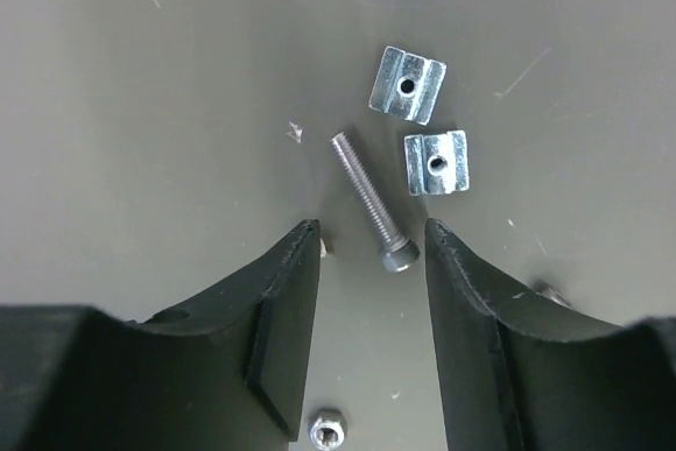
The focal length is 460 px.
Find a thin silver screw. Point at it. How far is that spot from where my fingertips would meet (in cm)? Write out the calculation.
Where the fingertips would meet: at (371, 230), depth ≈ 14.9 cm
Thin silver screw: at (365, 189), depth ≈ 15.2 cm
Ahead = object depth - fingertip depth = 15.2 - 14.9 = 0.3 cm
Right of the fingertips ≈ -0.2 cm
Down from the fingertips ≈ -1.3 cm
Straight-line distance = sqrt(ahead^2 + right^2 + down^2) = sqrt(0.3^2 + (-0.2)^2 + (-1.3)^2) = 1.3 cm
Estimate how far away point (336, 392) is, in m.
0.173
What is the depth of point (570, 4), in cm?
13.6
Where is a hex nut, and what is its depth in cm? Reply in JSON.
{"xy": [326, 429], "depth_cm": 17.8}
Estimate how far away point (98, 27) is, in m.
0.142
